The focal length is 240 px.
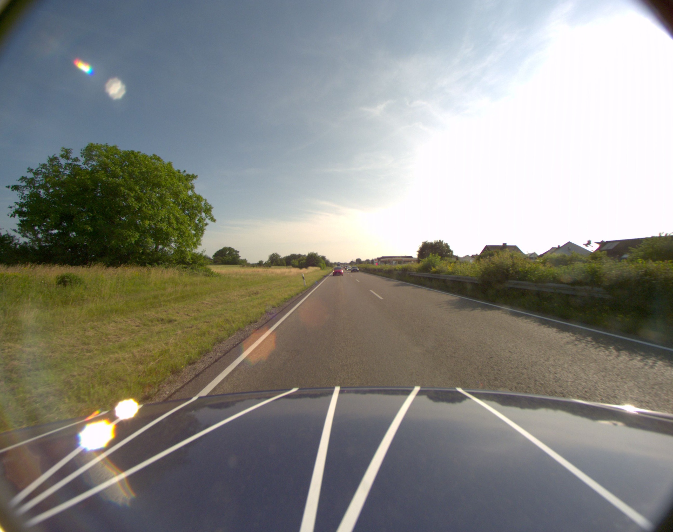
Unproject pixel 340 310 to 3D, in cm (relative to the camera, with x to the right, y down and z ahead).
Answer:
(10, 157, 890)

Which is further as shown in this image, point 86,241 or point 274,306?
point 86,241

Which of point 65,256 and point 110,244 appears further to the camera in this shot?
point 65,256

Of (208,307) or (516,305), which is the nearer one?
(516,305)

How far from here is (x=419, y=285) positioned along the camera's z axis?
1778cm

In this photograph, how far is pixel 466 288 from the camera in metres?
12.8

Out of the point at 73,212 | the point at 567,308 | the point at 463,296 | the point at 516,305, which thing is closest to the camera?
the point at 567,308

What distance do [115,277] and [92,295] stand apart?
4.56 meters

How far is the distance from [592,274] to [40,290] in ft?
61.3

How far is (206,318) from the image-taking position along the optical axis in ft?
26.8

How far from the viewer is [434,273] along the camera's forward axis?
17108 mm

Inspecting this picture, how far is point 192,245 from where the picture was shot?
19667 mm

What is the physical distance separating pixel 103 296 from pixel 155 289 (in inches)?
108

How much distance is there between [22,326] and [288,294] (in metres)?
9.36

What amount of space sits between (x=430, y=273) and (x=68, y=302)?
18707 mm

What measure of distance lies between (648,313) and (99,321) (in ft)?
46.4

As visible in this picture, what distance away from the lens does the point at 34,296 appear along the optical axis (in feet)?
27.3

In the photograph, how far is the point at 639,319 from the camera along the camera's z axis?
5.25m

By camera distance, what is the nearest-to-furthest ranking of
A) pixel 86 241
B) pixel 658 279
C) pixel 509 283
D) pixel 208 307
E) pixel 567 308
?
pixel 658 279 < pixel 567 308 < pixel 509 283 < pixel 208 307 < pixel 86 241

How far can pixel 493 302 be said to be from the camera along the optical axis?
30.2 feet

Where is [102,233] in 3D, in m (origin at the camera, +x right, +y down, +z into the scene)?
(-17.99, -2.71, 18.06)

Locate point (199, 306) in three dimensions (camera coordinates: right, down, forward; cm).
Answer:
(-612, 166, 1042)

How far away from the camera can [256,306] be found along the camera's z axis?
9710mm
